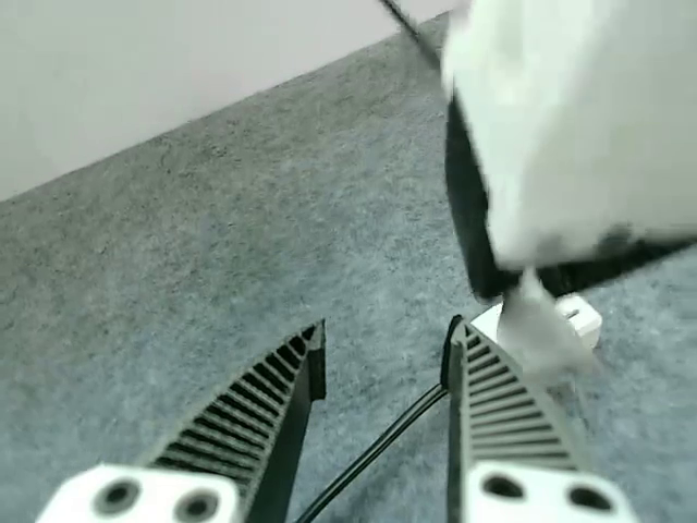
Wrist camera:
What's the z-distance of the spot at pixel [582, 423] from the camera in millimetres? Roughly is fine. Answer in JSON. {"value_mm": 185}
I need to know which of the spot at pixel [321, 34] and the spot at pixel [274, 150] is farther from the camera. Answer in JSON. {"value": "spot at pixel [321, 34]"}
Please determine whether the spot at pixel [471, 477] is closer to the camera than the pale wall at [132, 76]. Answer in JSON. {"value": true}
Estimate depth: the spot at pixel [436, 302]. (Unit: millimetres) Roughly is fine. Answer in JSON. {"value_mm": 235}
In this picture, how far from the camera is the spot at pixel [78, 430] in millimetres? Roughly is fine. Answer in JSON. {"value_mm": 238}
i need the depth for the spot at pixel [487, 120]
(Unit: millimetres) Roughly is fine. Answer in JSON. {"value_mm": 76}
